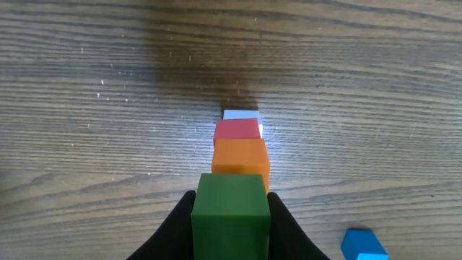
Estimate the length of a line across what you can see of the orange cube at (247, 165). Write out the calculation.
Physical size ≈ 2.6 cm
Opposite edges: (211, 165), (269, 165)
Apparent size = 269 - 211 = 58 px
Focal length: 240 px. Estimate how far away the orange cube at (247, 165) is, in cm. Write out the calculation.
Depth = focal length × physical size / apparent size = 240 × 2.6 / 58 = 10.8 cm
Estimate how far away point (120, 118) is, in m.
0.178
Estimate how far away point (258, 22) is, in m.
0.149
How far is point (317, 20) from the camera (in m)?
0.148
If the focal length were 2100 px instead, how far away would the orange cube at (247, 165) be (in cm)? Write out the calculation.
Depth = focal length × physical size / apparent size = 2100 × 2.6 / 58 = 94.1 cm
